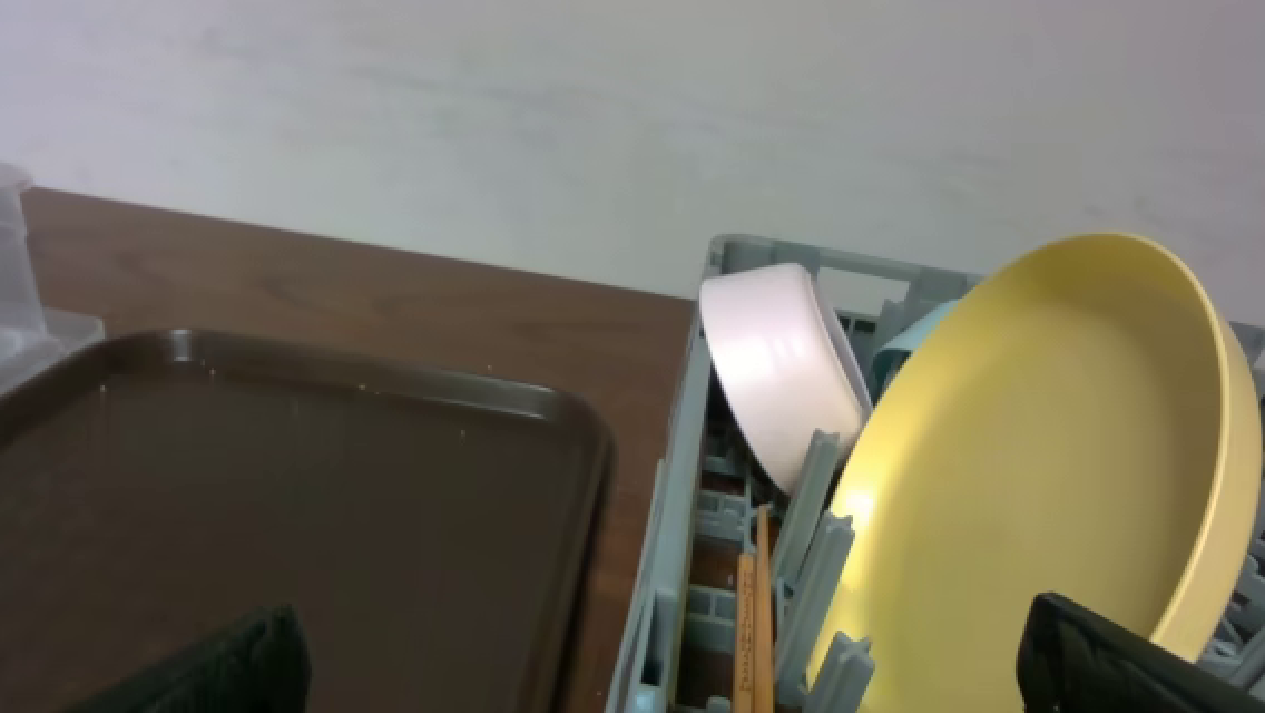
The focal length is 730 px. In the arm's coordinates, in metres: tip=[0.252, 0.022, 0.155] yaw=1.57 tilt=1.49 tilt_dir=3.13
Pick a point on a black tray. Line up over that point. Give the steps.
Black tray: pixel (206, 477)
Where the gripper would land: below the image
Gap right in the image ≈ -0.199 m
Gap up in the image ≈ 0.216 m
Image right, in the arm's axes = (cos(yaw), sin(yaw)) = (cos(1.57), sin(1.57)) = (0.001, 1.000)
Image up, in the arm's axes = (-sin(yaw), cos(yaw)) = (-1.000, 0.001)
Move = gap right × image right + gap up × image up = -0.199 × (0.001, 1.000) + 0.216 × (-1.000, 0.001) = (-0.216, -0.199) m
Target = tip + move = (0.252, 0.022) + (-0.216, -0.199) = (0.036, -0.177) m
Length of the move = √((-0.216)² + (-0.199)²) = 0.294 m
Lined up already (within 0.02 m)? 0.294 ≥ 0.02, so no
